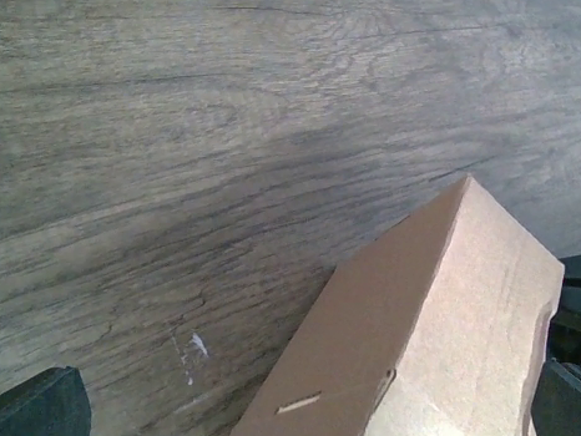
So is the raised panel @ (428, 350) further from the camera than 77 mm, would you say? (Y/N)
Y
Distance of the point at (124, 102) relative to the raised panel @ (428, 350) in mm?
About 198 mm apart.
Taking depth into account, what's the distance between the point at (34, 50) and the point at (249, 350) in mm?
It's about 185 mm.
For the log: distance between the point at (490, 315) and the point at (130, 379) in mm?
The distance is about 157 mm.
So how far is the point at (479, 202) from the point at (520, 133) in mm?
Around 232 mm.
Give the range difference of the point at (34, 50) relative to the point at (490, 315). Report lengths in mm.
It's 78 mm farther away.
